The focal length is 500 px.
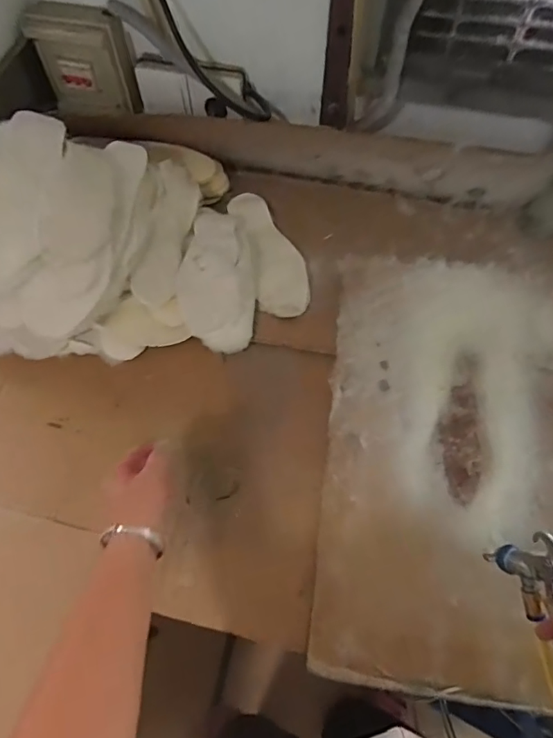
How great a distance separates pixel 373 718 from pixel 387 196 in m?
1.068

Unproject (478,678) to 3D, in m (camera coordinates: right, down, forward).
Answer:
(0.220, 0.335, 0.541)

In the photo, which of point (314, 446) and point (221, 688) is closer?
point (314, 446)

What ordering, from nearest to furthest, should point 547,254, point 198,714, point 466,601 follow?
point 466,601
point 547,254
point 198,714

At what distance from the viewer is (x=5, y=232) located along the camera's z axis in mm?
567

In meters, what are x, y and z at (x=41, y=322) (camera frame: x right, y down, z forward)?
(-0.287, -0.056, 0.610)

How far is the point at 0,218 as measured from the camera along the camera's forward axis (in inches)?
22.26

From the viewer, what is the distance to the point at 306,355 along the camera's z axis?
71.7 cm

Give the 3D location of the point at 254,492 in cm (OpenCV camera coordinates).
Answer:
(-2.8, 15.9, 64.1)

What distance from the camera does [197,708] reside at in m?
1.105

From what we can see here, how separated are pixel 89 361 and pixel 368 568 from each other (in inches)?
18.94

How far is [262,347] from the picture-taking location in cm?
73.2

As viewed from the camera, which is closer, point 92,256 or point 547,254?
point 92,256

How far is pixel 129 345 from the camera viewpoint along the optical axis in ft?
2.373

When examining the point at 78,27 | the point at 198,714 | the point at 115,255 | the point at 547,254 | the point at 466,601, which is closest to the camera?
the point at 466,601

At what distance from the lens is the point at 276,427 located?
0.673 meters

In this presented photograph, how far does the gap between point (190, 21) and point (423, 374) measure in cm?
64.0

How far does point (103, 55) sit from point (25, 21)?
12.0 centimetres

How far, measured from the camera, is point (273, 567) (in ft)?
1.977

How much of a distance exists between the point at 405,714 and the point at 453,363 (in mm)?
837

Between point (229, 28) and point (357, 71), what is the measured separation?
219 millimetres

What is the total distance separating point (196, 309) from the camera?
713 millimetres

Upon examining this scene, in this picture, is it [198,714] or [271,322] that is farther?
[198,714]
